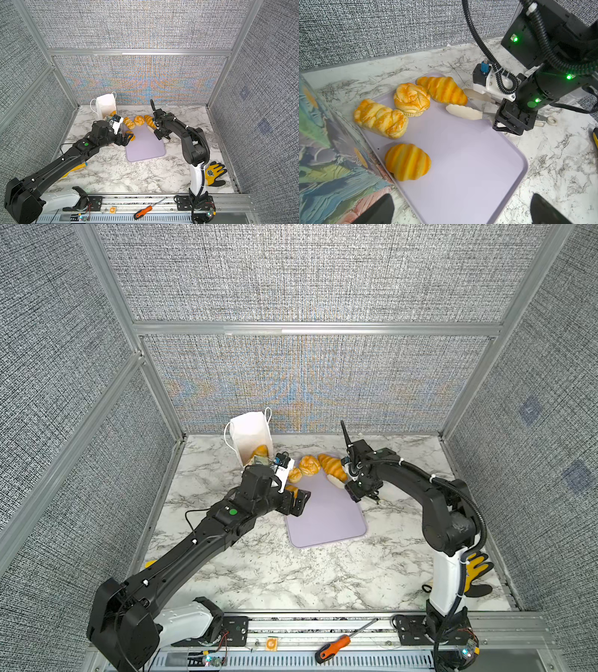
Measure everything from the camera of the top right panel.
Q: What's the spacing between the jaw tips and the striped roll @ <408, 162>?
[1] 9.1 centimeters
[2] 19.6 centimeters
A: [2]
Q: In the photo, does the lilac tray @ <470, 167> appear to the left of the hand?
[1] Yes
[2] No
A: [2]
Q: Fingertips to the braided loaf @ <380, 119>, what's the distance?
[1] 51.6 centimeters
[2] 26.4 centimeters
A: [2]
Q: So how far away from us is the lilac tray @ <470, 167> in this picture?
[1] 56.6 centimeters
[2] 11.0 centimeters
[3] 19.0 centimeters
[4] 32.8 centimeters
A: [4]
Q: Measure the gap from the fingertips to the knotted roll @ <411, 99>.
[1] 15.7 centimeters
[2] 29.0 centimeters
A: [2]
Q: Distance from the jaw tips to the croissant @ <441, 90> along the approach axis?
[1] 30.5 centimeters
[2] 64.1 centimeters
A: [1]
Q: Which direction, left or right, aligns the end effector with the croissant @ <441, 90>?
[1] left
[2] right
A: [1]
